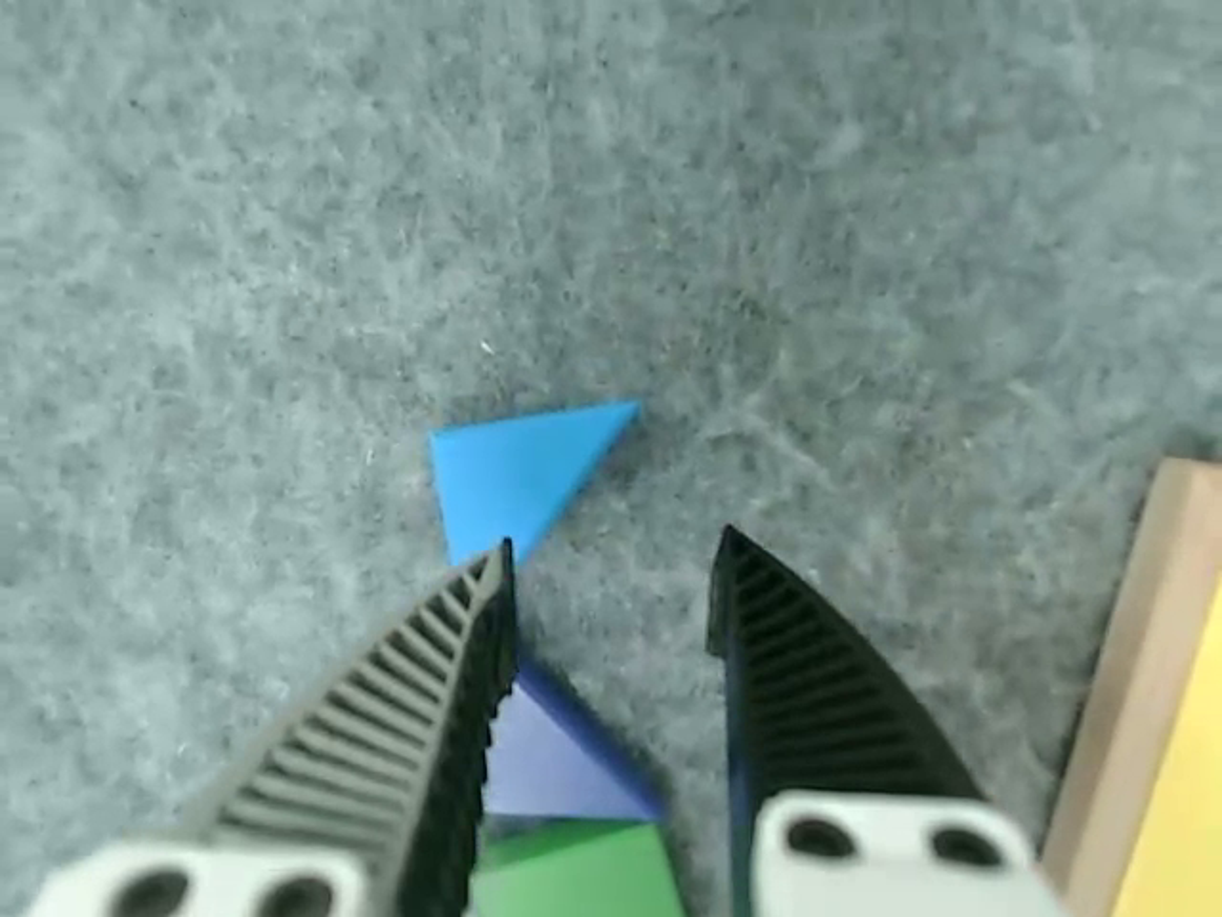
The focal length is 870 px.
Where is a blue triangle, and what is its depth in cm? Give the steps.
Pixel: (506, 476)
Opposite edges: (531, 415), (548, 526)
Span in the image = sqrt((548 - 531)^2 + (526 - 415)^2) = 112 px
True span ≈ 1.8 cm
Distance = focal length * true span / span in the image = 870 * 1.8 / 112 = 14.0 cm
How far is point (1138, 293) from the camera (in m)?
0.14
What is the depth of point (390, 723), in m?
0.09
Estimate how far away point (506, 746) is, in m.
0.15
